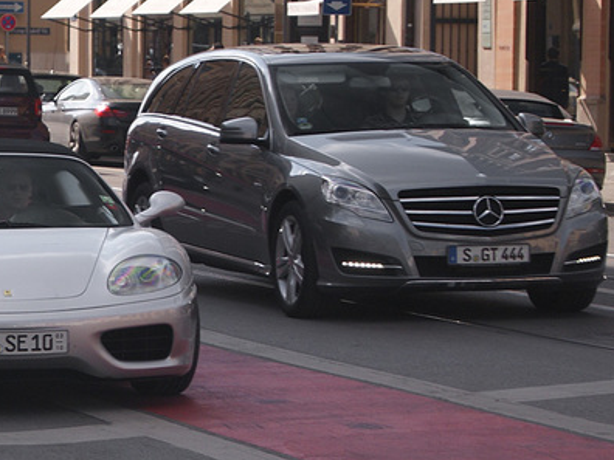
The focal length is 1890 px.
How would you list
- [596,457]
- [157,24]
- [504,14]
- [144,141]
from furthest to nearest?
1. [157,24]
2. [504,14]
3. [144,141]
4. [596,457]

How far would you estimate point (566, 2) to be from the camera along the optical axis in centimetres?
3365

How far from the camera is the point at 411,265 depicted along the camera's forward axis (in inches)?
454

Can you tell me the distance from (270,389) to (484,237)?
2.81 meters

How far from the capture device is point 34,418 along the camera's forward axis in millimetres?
8262

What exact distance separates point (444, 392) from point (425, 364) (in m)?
0.95

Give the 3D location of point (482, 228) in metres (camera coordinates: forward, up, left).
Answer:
(11.64, 0.01, -1.08)

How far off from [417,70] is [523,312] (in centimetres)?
188

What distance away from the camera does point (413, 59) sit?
13.3 m

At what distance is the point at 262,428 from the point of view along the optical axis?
26.7 feet

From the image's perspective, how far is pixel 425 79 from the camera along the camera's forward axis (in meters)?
13.2

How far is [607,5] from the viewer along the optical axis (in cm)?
3217

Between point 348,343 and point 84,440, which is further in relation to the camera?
point 348,343

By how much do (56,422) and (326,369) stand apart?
6.82 feet

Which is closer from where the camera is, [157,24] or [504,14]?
[504,14]

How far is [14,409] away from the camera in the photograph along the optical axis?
27.9ft

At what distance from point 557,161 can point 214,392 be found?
3991 millimetres

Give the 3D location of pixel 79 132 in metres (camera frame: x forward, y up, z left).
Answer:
(30.56, 1.59, 3.69)

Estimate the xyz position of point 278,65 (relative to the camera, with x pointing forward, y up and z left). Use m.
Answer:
(13.18, 1.15, 0.20)

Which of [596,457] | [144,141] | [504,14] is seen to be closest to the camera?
[596,457]

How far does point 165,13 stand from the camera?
45.5 m

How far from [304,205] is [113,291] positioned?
141 inches
